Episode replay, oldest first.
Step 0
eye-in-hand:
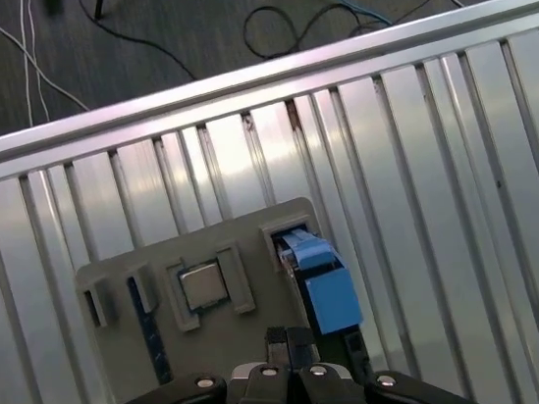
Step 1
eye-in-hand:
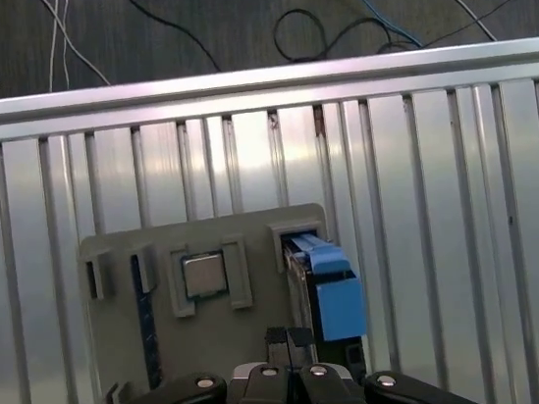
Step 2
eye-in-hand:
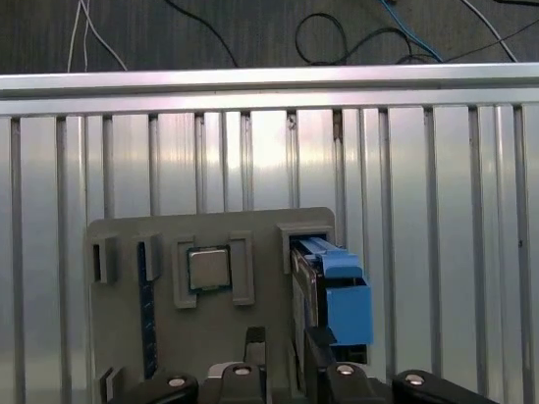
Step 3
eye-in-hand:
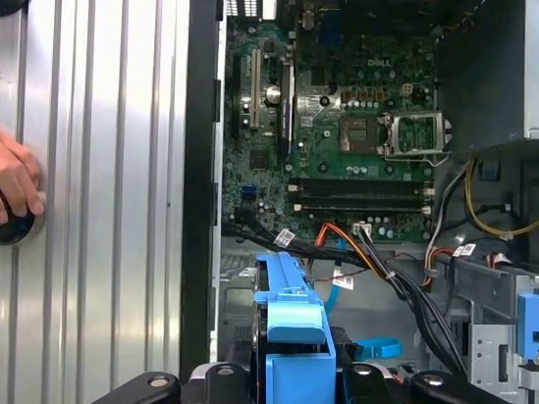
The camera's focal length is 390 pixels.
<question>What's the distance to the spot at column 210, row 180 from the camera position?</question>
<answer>roughly 0.279 m</answer>
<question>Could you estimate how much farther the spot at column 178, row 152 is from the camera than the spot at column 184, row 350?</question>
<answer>roughly 0.176 m</answer>
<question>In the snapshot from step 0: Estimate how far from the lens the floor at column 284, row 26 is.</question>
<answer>roughly 1.190 m</answer>
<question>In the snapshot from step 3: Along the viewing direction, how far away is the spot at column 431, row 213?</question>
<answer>roughly 0.438 m</answer>
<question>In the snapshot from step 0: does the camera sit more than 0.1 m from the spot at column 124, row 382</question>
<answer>yes</answer>
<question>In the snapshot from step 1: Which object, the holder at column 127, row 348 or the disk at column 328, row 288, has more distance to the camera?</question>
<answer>the holder</answer>
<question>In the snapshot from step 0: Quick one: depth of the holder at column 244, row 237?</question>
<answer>roughly 0.327 m</answer>
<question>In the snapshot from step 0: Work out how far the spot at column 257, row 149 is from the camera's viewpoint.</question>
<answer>roughly 0.345 m</answer>
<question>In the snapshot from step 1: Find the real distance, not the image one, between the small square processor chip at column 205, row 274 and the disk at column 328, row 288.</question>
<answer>roughly 0.161 m</answer>
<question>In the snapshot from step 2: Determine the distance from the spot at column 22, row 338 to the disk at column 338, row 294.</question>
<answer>roughly 0.299 m</answer>
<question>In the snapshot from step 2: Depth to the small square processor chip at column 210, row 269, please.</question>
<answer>roughly 0.317 m</answer>
